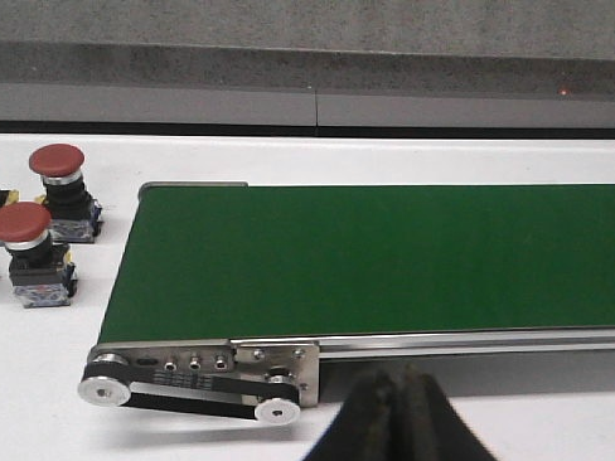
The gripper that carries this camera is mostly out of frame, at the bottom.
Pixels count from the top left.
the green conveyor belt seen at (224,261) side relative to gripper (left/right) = left
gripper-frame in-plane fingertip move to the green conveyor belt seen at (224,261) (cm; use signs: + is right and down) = [-10.9, 6.5]
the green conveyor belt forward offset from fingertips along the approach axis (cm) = 29.9
